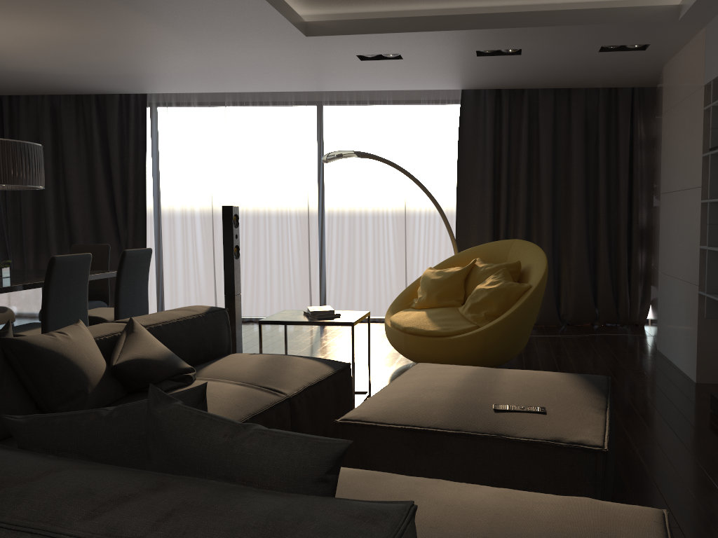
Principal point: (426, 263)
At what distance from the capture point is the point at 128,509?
1069 millimetres

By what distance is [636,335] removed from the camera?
20.3 feet

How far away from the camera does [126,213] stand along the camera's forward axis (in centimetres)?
691

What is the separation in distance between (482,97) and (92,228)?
15.0 feet

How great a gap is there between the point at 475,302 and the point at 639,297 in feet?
9.13

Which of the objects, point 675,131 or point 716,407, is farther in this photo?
point 675,131

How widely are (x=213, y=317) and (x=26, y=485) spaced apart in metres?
2.43

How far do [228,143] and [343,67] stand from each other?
2145mm

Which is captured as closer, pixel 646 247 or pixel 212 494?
pixel 212 494

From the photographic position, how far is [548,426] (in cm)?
232

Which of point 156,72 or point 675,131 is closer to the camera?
point 675,131

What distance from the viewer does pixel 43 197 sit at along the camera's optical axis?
6769 mm

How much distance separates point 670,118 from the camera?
5.14m

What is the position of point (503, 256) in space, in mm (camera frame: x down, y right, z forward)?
(-58, 652, 5229)

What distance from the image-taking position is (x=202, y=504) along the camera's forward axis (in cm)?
107

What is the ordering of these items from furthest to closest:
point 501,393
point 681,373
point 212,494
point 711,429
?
1. point 681,373
2. point 711,429
3. point 501,393
4. point 212,494

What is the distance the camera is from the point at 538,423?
2.34 metres

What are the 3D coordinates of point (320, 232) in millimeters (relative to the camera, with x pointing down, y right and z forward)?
(-337, -1191, 6929)

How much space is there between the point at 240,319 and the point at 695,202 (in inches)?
130

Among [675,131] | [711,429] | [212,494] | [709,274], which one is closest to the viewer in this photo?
[212,494]

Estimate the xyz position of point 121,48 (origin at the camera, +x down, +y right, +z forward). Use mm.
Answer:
(-1657, -2357, 4767)

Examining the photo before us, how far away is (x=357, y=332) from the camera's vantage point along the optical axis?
6.42 m

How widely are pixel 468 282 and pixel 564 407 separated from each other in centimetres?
258
